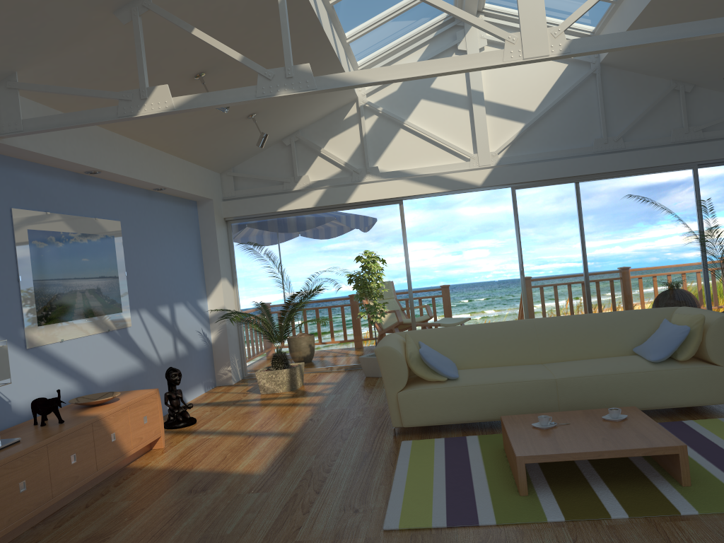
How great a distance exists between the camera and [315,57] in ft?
19.0

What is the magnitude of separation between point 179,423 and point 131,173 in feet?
7.24

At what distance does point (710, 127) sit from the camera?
706cm

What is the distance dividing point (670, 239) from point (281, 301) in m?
4.60

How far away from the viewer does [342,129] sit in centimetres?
758

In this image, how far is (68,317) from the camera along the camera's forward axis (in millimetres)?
4641

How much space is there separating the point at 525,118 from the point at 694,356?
3703 mm

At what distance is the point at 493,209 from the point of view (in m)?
13.8

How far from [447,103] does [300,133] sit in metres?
1.79

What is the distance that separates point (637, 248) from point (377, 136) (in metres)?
3.27

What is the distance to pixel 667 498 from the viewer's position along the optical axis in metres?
2.88

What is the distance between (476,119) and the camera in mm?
7320

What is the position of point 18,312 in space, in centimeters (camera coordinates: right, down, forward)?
(-226, 27, 412)

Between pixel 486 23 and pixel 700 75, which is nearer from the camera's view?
pixel 486 23

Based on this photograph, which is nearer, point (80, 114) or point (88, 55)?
point (80, 114)

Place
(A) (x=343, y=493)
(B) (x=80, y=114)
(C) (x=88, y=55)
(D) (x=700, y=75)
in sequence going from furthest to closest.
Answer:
(D) (x=700, y=75) > (C) (x=88, y=55) > (B) (x=80, y=114) > (A) (x=343, y=493)

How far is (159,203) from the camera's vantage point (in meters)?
6.40

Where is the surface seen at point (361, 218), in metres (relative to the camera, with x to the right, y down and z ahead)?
(0.00, -0.65, 7.60)

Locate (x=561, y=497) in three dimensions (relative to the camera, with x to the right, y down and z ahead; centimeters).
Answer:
(96, 109, 301)

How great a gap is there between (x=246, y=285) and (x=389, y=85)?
300cm

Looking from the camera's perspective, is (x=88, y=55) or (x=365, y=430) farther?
(x=365, y=430)

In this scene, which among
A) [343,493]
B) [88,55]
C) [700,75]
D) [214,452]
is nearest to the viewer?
[343,493]

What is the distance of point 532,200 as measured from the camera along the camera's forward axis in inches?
287
